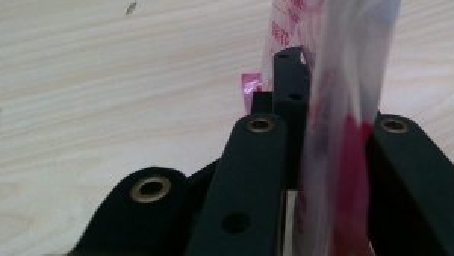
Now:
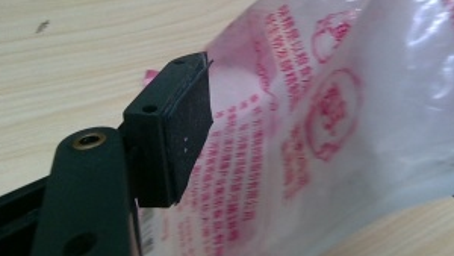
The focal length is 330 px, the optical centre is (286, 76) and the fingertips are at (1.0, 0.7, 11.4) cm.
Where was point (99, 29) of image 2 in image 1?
[184, 10]
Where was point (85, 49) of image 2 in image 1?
[173, 30]
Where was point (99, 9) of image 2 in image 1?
out of view
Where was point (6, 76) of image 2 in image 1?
[103, 59]
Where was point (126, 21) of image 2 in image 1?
[210, 1]
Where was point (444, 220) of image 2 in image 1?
out of view
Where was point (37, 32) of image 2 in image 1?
[126, 14]
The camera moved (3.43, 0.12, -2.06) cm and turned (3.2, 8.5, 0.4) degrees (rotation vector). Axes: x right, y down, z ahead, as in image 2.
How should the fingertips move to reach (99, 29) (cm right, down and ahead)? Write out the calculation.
Match in image 1: (184, 10)
Lens distortion: small, but there's too little parallax to triangulate reliably
Depth ≈ 25.5 cm
Right of the camera ≈ -14.6 cm
Down from the camera ≈ -3.6 cm
Offset = (right, down, depth) - fingertips = (-14.6, -3.6, 25.5) - (1.0, 0.7, 11.4) = (-15.6, -4.3, 14.1) cm
Would the fingertips close on that exact spot? no
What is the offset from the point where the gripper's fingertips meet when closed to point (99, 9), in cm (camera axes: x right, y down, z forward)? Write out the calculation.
Match in image 1: out of view, so can't triangulate
Depth ≈ 27.1 cm
Right of the camera = (x - centre x) * depth / focal length = (99 - 286) * 27.1 / 330 = -15.4 cm
Down from the camera = (y - centre y) * depth / focal length = (9 - 76) * 27.1 / 330 = -5.5 cm
Offset = (right, down, depth) - fingertips = (-15.4, -5.5, 27.1) - (1.0, 0.7, 11.4) = (-16.4, -6.2, 15.7) cm
Would the fingertips close on that exact spot? no
